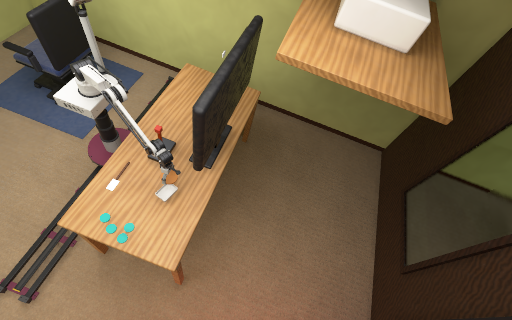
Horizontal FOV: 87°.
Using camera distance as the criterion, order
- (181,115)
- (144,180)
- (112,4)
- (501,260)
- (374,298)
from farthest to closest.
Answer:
(112,4)
(374,298)
(181,115)
(144,180)
(501,260)

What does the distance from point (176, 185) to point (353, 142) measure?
2615 millimetres

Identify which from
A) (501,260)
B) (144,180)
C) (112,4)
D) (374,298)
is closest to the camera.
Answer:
(501,260)

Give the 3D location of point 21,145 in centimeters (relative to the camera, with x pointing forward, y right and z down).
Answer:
(280.2, -244.6, -15.1)

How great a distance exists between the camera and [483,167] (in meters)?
1.934

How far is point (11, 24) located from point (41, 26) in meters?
1.831

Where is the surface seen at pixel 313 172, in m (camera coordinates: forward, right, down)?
(3.338, 0.715, 0.155)

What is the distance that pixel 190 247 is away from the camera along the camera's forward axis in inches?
101.93

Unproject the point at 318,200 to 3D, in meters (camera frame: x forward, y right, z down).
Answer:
(3.139, 0.731, 0.473)

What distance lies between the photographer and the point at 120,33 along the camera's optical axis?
11.749 ft

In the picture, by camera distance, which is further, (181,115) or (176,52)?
(176,52)

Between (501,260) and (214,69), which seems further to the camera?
(214,69)

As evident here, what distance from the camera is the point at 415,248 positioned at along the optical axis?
7.558 ft

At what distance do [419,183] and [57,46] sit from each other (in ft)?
12.322

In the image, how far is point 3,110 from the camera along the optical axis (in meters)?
2.973

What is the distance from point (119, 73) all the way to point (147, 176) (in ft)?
7.174

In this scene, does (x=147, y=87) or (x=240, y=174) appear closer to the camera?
(x=240, y=174)

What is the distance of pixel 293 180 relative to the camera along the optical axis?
3.219 meters

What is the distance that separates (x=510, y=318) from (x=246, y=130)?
2.570 meters

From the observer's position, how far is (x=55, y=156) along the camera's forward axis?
2810mm

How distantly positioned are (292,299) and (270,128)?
2036mm

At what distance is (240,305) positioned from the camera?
2409mm

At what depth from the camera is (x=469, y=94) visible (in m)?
2.410
